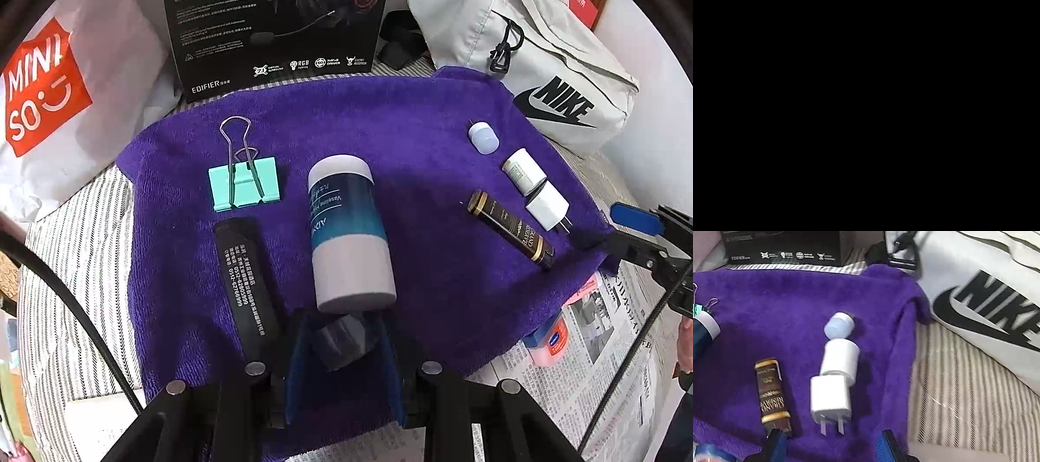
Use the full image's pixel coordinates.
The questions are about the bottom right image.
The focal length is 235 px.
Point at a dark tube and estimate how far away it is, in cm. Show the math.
Position in the image: (773, 394)
Opposite edges: (758, 398), (783, 395)
Size in pixels = √((783 - 758)² + (398 - 395)²) = 25 px
True size ≈ 2.1 cm
Distance from the camera = focal length × true size / size in pixels = 235 × 2.1 / 25 = 19.7 cm
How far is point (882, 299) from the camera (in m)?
0.235
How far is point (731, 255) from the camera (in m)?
0.351
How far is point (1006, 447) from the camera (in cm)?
15.7
